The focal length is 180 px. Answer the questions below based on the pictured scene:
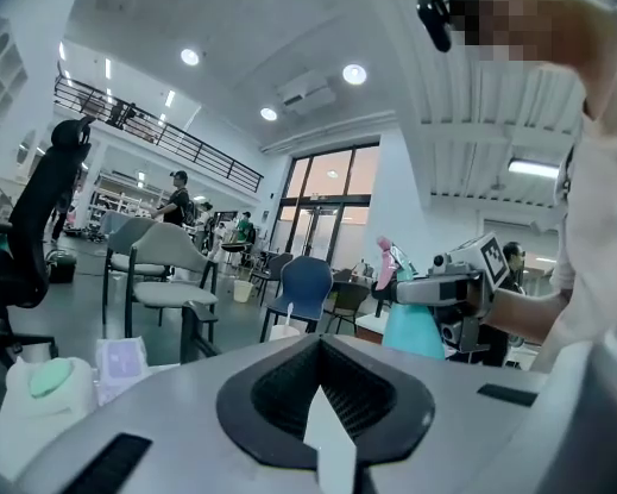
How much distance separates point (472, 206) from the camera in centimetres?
261.9

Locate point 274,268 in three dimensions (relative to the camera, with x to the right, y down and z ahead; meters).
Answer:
(-0.473, 0.293, 2.428)

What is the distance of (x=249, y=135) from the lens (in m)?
5.970

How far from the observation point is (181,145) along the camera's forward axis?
4.450m

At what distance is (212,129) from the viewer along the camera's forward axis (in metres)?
4.995

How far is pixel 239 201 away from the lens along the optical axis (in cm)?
620.3

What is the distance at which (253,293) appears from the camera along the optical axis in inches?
118.69

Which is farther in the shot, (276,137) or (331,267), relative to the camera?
(276,137)

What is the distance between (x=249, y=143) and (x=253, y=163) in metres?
0.799

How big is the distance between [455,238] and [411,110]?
2.566m

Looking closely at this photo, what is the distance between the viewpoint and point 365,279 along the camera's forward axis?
3.169 meters

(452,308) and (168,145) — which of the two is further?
(168,145)

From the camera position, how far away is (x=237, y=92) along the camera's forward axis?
4268 millimetres

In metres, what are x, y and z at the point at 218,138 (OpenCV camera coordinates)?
(-3.052, -3.637, 5.187)

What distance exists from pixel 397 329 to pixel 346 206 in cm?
478.5

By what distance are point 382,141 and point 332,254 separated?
321.1cm

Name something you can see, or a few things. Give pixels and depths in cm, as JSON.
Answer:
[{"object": "bottle", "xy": [414, 325], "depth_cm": 16.3}]

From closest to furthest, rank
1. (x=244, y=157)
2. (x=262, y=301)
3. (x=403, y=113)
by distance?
1. (x=403, y=113)
2. (x=262, y=301)
3. (x=244, y=157)
